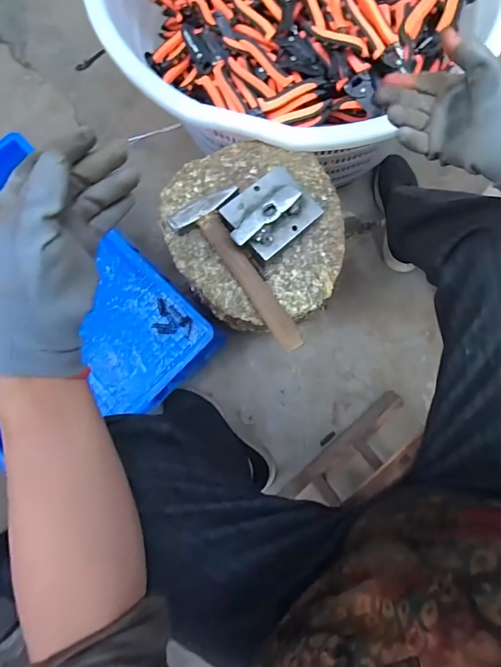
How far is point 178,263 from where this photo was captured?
1.560ft

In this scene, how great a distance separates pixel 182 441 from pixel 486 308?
0.328 meters

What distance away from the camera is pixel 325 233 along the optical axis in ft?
1.529

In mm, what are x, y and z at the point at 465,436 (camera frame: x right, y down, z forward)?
(229, 102, 406)

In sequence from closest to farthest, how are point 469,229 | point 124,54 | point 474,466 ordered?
point 469,229 → point 474,466 → point 124,54

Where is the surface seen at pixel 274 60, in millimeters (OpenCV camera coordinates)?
(36, -417, 525)

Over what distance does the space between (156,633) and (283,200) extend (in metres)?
0.376

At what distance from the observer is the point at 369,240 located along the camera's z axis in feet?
2.550

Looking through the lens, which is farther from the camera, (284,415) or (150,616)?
(284,415)

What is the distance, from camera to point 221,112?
1.578ft

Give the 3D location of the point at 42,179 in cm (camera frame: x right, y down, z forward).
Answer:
(-12.4, -9.7, 23.9)

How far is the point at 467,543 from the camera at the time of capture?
258 mm

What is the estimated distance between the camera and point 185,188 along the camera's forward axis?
1.576 feet

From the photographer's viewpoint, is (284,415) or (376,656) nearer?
(376,656)

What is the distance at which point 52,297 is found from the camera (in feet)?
0.852

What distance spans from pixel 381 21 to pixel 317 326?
530mm

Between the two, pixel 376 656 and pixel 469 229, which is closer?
pixel 376 656

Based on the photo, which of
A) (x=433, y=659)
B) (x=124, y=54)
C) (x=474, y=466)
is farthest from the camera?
(x=124, y=54)

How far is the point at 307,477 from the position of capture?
2.436 ft

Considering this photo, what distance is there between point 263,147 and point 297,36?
208 mm

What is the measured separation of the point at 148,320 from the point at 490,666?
2.281 ft

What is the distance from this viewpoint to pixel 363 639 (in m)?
0.262

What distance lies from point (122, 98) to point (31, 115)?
209mm
